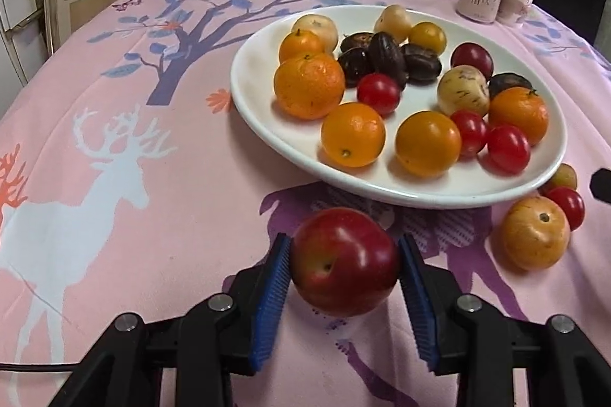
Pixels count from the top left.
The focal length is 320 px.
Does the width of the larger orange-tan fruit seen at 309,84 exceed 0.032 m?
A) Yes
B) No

A

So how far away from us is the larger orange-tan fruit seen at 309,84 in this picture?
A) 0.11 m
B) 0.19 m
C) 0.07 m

B

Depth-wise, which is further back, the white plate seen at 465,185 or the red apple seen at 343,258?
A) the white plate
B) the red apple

A

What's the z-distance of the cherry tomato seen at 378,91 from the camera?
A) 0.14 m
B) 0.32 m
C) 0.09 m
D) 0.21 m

D

